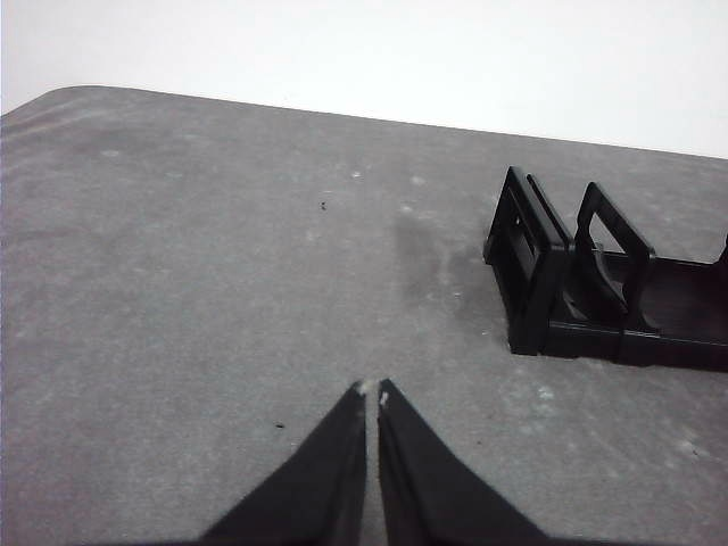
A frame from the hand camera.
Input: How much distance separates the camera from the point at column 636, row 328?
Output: approximately 32.3 centimetres
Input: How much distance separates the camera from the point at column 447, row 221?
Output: approximately 47.2 centimetres
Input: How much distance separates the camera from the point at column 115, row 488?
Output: approximately 21.8 centimetres
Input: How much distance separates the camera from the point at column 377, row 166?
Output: approximately 56.7 centimetres
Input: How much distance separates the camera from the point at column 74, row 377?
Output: approximately 26.7 centimetres
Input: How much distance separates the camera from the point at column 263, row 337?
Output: approximately 30.8 centimetres
